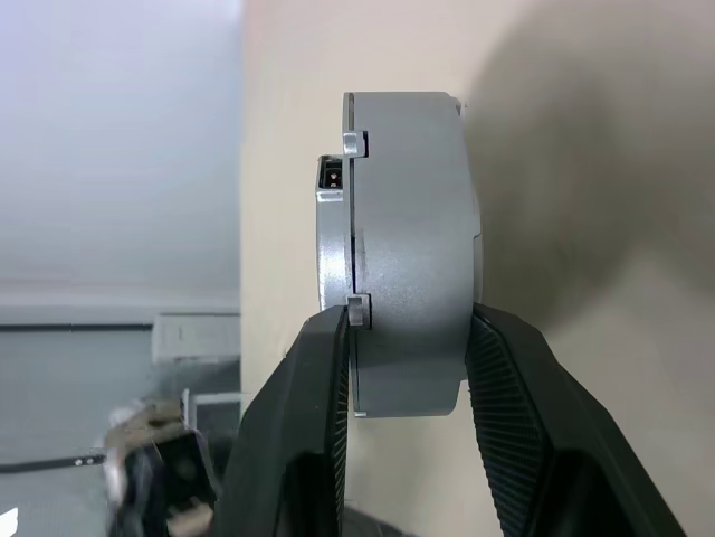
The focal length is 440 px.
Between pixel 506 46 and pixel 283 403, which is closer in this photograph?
pixel 283 403

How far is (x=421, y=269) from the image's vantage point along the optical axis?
88 mm

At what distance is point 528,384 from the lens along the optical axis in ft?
0.220

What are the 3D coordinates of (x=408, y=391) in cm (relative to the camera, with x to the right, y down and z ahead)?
(1.3, 2.8, 10.0)

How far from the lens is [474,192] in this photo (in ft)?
0.305

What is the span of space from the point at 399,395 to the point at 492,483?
0.094 feet

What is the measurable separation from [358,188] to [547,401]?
0.178 ft

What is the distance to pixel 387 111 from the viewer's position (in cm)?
10.6

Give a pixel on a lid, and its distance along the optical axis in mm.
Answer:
(408, 256), 89 mm

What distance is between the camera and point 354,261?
0.292 ft

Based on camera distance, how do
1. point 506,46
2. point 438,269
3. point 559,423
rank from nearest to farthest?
point 559,423, point 438,269, point 506,46

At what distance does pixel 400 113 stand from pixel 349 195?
2.8cm

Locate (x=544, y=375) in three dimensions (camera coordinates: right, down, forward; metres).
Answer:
(0.030, 0.017, 0.068)

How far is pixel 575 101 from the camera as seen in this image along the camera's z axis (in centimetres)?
13.3

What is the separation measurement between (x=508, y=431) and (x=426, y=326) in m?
0.026

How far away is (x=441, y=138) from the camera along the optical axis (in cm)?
10.1

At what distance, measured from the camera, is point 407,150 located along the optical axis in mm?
99

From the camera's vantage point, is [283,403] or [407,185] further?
[407,185]
